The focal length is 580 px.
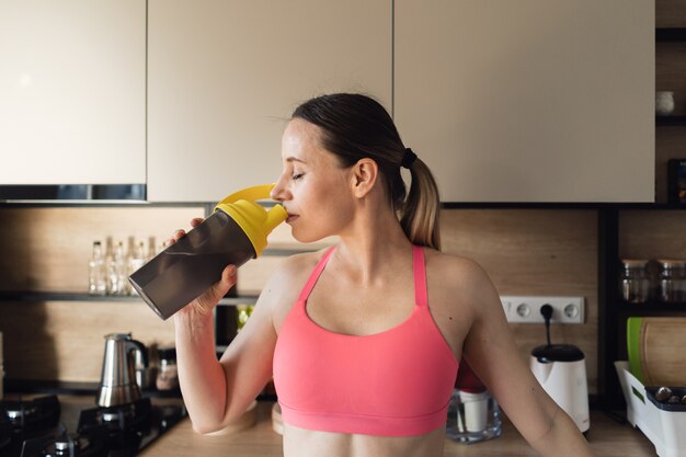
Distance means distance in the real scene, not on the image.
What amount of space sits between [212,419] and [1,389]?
4.02 ft

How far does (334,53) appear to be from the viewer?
1539 mm

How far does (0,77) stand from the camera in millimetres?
1646

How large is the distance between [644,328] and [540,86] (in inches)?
30.4

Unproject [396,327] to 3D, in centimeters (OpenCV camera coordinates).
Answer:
(9, 18, 103)

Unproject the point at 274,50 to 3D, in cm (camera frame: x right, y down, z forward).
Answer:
(-18, -48, 155)

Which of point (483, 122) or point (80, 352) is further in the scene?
point (80, 352)

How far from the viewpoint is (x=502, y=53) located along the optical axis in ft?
4.97

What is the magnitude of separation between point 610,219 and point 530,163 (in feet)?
1.37

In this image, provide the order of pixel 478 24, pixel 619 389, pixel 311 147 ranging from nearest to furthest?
pixel 311 147 → pixel 478 24 → pixel 619 389

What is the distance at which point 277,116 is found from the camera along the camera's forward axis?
5.10 ft

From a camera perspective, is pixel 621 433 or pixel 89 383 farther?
pixel 89 383

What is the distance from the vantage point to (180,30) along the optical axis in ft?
5.16

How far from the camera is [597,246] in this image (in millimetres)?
1863

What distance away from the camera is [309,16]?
1.54 metres

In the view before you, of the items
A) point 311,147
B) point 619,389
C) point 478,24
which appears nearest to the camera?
point 311,147

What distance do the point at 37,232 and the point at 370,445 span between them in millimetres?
1594

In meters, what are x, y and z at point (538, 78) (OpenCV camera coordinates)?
(0.51, -0.39, 1.51)

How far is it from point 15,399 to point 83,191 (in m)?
0.86

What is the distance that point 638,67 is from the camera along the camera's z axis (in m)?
1.50

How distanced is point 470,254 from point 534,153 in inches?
18.9

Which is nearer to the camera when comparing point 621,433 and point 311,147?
point 311,147

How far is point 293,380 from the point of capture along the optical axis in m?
1.02
